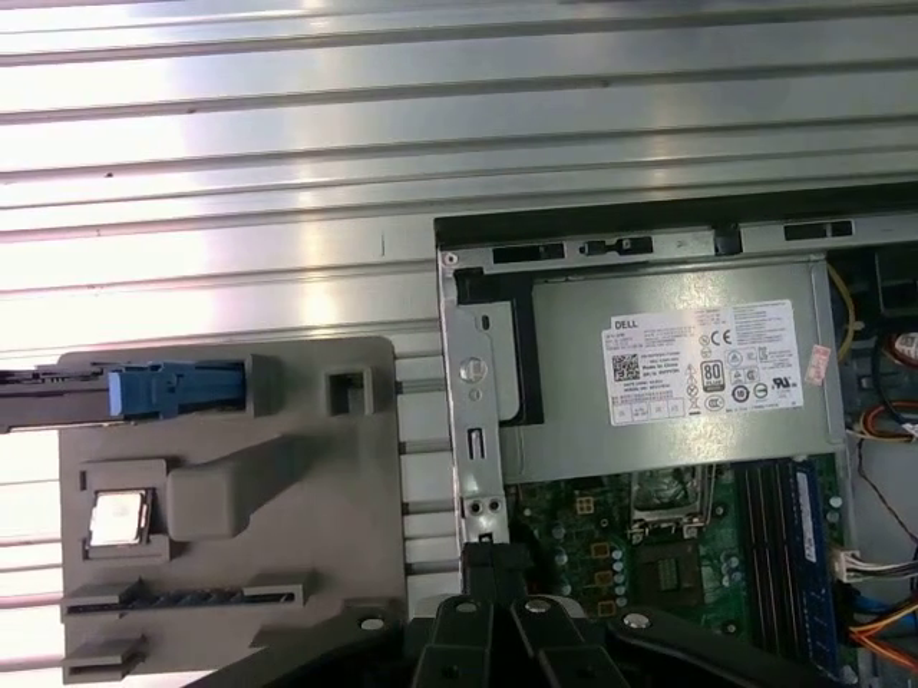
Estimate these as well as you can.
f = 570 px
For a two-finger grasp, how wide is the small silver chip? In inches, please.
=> 1.4 inches
